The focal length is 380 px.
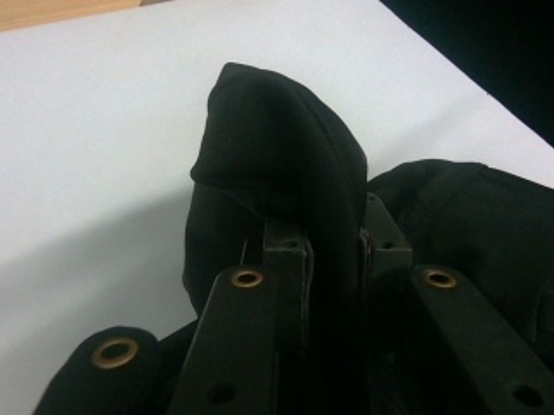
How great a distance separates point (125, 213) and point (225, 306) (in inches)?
7.16

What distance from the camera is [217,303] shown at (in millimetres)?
67

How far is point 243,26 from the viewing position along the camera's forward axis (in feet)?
1.175

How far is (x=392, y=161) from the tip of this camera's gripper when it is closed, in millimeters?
229

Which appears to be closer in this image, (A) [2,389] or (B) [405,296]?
(B) [405,296]

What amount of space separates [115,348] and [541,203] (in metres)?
0.159

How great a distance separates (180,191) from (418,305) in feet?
0.659

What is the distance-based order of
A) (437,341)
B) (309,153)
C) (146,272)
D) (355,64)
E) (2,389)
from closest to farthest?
1. (437,341)
2. (309,153)
3. (2,389)
4. (146,272)
5. (355,64)

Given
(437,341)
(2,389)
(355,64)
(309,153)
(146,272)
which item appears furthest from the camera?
(355,64)

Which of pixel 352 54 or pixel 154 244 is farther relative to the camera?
pixel 352 54

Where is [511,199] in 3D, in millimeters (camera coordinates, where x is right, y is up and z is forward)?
(95, 3, 149)

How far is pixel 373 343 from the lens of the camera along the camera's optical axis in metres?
0.084

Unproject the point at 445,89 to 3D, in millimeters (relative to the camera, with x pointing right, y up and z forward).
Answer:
(184, 129, 405)

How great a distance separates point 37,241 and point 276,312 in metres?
0.190

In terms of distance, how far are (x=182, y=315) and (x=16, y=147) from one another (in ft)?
0.473

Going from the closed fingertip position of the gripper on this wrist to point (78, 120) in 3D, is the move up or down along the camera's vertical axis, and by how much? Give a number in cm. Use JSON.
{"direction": "up", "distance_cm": 6.0}

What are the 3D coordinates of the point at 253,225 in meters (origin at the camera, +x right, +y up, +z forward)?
(-0.007, -0.005, 0.112)

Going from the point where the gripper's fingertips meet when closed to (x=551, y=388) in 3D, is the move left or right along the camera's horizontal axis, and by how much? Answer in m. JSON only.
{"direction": "right", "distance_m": 0.023}

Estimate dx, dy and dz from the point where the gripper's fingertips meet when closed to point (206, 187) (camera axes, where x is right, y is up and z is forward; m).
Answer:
(-0.036, 0.009, 0.014)

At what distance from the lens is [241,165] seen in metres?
0.100

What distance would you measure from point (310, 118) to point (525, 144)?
1.318ft

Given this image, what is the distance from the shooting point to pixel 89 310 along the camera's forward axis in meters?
0.195

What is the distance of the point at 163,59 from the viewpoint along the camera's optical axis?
0.998ft

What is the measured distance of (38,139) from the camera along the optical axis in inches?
9.30

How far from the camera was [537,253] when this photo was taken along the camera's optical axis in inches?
4.87

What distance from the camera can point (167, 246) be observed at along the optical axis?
8.84 inches

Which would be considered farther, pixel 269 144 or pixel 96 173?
pixel 96 173
